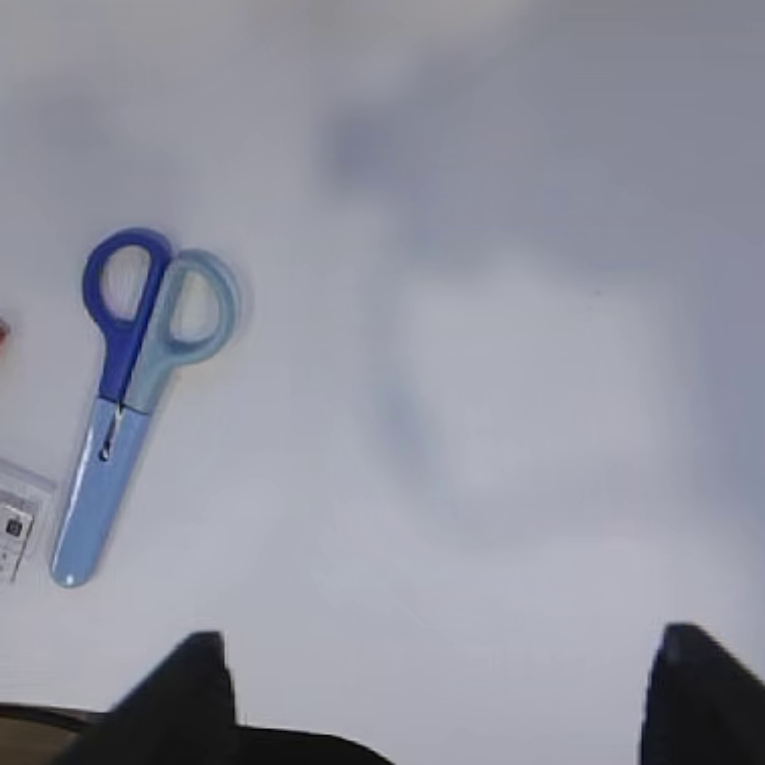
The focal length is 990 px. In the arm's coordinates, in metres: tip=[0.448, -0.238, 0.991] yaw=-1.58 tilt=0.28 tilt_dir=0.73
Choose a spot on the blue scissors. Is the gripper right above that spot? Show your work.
Blue scissors: at (126, 395)
Spot straight below the gripper: (540, 392)
Error right in the image ≈ -0.134 m
Error up in the image ≈ -0.003 m
Image right, in the arm's axes = (cos(yaw), sin(yaw)) = (cos(-1.58), sin(-1.58)) = (-0.009, -1.000)
Image up, in the arm's axes = (-sin(yaw), cos(yaw)) = (1.000, -0.009)
Move = error right × image right + error up × image up = -0.134 × (-0.009, -1.000) + (-0.003) × (1.000, -0.009) = (-0.002, 0.134) m
Goal = tip + move = (0.448, -0.238) + (-0.002, 0.134) = (0.446, -0.104) m
Length of the move = √((-0.002)² + 0.134²) = 0.134 m
Lined up (within 0.02 m)? 0.134 ≥ 0.02, so no
